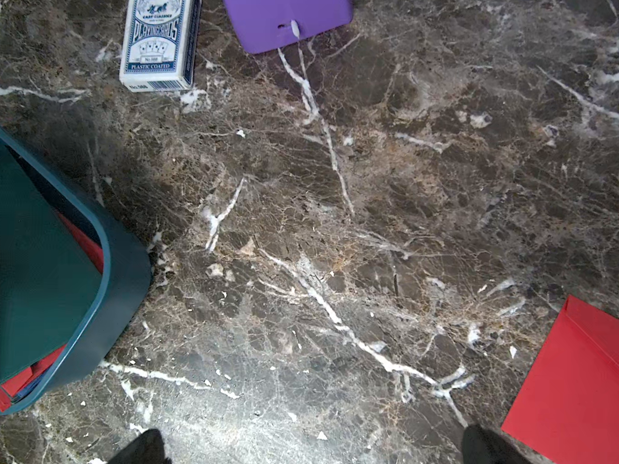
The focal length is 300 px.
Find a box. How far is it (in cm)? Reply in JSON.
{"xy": [157, 62], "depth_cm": 28.4}
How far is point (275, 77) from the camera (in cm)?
28.6
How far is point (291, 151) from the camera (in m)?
0.278
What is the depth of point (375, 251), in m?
0.259
